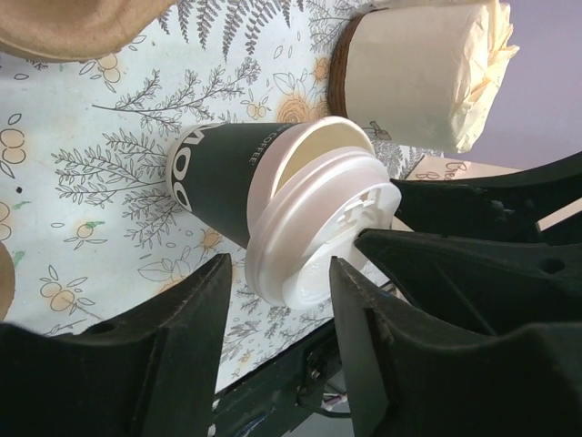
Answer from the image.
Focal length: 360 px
what's the side-to-side gap from the fingers to the white lid near (342, 193) right 2.5 cm
what's the side-to-side gap from the fingers to the brown pulp cup carrier near (57, 31) left 7.2 cm
What's the range from the camera to the white lid near (342, 193)? approximately 14.6 cm
